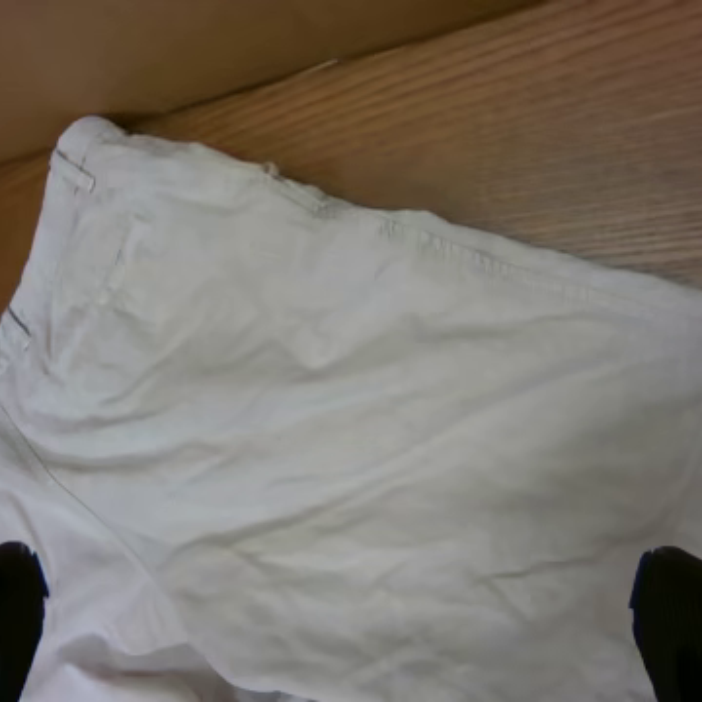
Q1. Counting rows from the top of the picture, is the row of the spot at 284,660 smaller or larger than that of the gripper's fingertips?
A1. Larger.

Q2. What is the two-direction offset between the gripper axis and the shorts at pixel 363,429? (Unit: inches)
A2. Right by 0.6 inches, down by 5.6 inches.

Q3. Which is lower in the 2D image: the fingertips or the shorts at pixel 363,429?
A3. The fingertips.

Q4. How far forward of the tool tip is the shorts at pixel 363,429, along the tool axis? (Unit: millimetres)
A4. About 273 millimetres.

